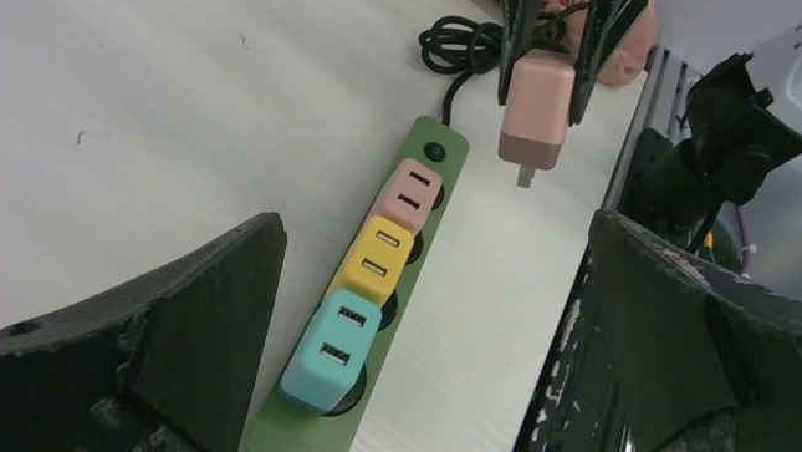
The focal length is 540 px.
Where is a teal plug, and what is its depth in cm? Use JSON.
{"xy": [327, 361], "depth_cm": 21.5}
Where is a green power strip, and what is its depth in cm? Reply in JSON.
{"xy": [282, 415], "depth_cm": 23.9}
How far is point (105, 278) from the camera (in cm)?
26.7
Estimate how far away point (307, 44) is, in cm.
42.8
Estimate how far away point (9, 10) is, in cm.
33.0
